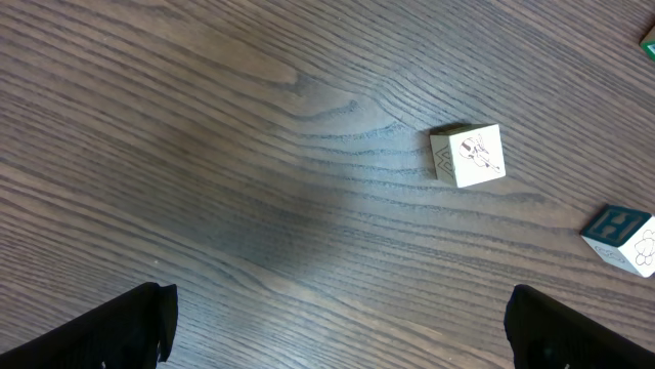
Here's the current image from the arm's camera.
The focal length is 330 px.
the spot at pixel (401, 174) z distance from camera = 0.218m
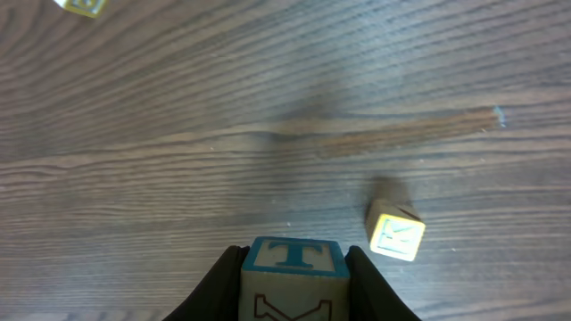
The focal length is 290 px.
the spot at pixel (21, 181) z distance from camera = 0.267m
